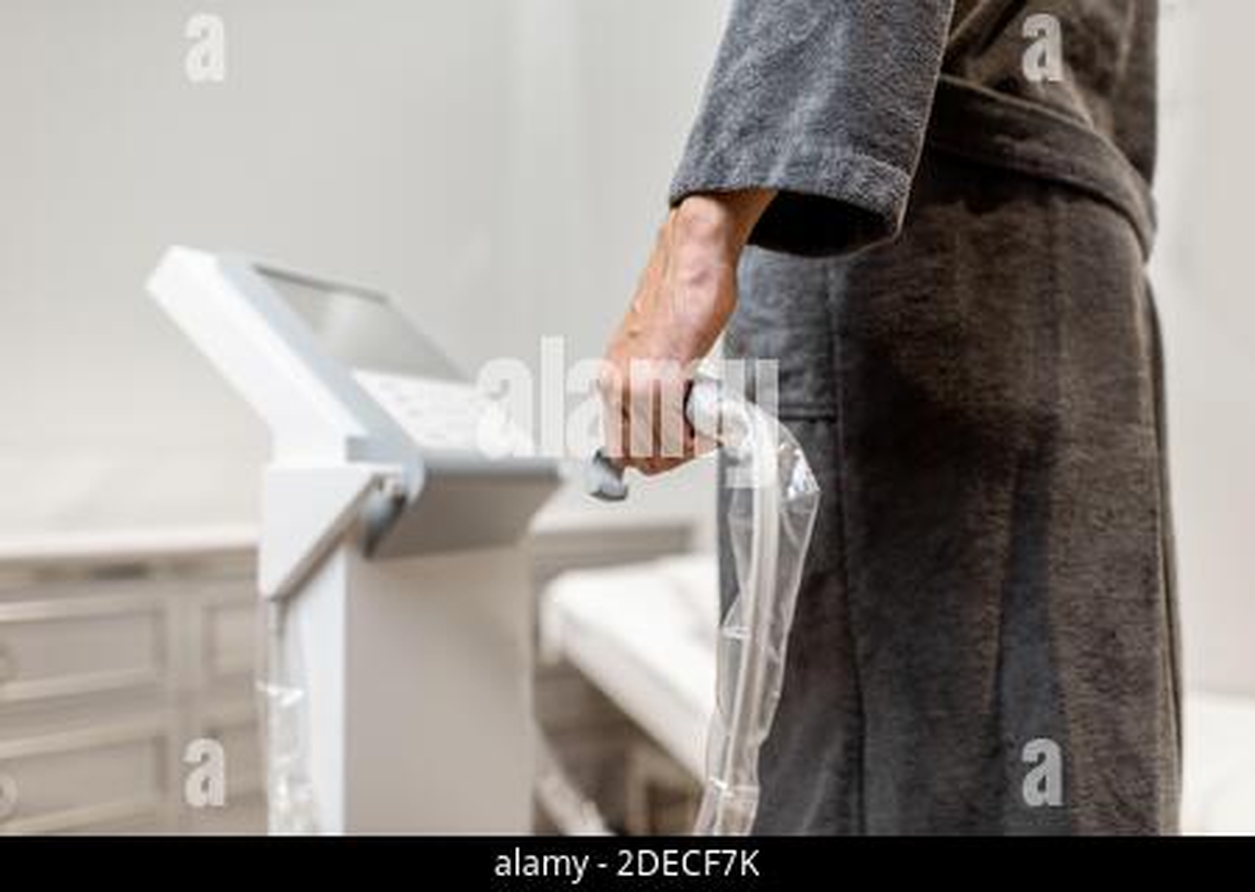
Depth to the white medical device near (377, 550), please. Approx. 116.2 cm.
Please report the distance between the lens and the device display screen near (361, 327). Approx. 131.5 cm.
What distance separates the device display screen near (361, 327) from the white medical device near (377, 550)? Approx. 25.5 cm.
